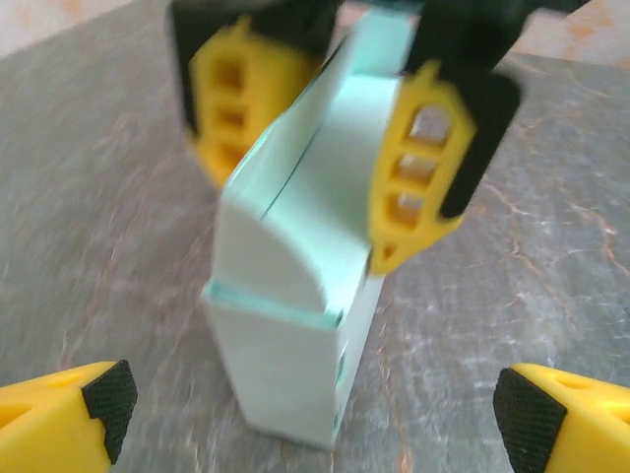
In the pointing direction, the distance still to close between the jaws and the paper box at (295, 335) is 0.6 in.
